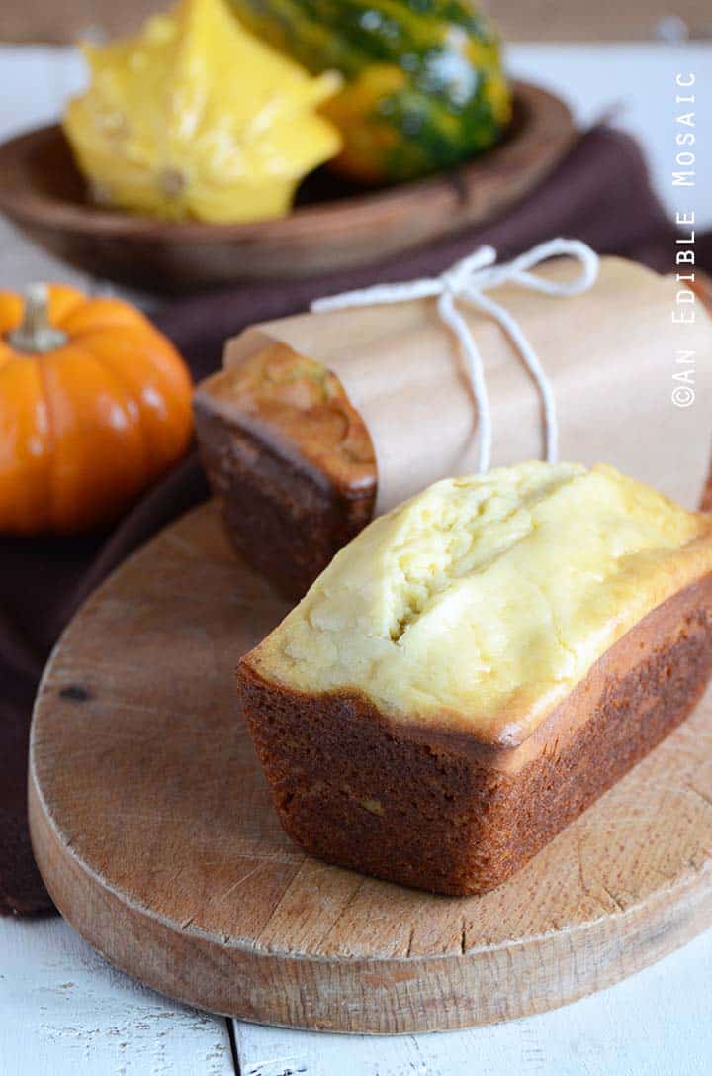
The z-distance from the camera to the white twine bow @ <475, 295> is 0.623 metres.
A gripper closing on the pumpkin stem @ <37, 324> needs an opening of about 0.020 metres.
In reality, the white twine bow @ <475, 295> is 0.085 metres wide.
